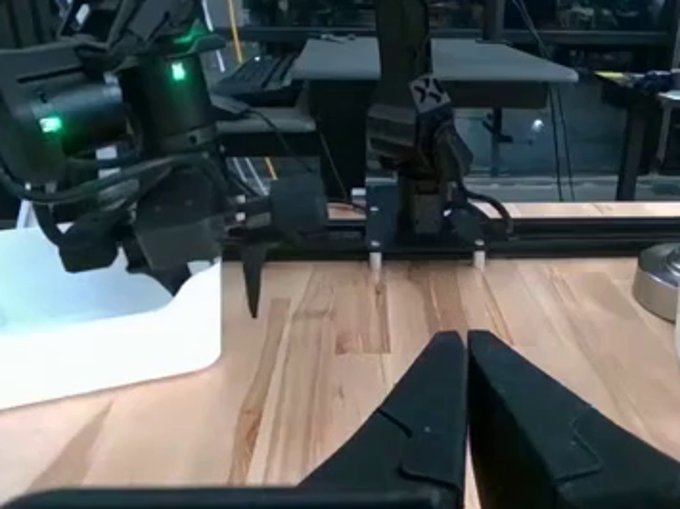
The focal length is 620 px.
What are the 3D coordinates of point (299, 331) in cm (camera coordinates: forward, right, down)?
(52.1, -3.2, 6.4)

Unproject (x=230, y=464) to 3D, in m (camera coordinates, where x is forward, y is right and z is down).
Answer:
(0.379, -0.064, 0.125)

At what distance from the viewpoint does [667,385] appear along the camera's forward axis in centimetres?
42.5

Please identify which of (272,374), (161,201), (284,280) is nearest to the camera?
(161,201)

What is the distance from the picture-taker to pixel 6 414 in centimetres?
43.7

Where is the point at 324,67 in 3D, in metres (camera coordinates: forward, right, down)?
(1.007, -0.022, -0.302)

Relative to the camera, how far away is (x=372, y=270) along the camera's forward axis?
0.625 meters

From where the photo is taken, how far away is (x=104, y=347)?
1.451ft

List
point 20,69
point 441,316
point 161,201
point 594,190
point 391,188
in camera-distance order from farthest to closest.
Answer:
point 594,190, point 391,188, point 441,316, point 161,201, point 20,69

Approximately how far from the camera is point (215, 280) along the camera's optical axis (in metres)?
0.465

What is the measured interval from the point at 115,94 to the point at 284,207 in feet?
0.401

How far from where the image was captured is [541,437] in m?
0.065

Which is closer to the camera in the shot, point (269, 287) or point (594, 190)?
point (269, 287)

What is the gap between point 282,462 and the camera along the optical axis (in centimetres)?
37.8

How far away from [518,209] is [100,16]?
0.522 metres

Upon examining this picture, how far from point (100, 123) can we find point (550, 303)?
39.3cm

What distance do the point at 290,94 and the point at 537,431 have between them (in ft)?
3.610

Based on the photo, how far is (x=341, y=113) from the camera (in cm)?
97.9

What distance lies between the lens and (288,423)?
412 mm

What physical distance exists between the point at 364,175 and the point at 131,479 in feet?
2.312

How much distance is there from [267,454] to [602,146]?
3316 mm

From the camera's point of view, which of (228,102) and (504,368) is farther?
(228,102)
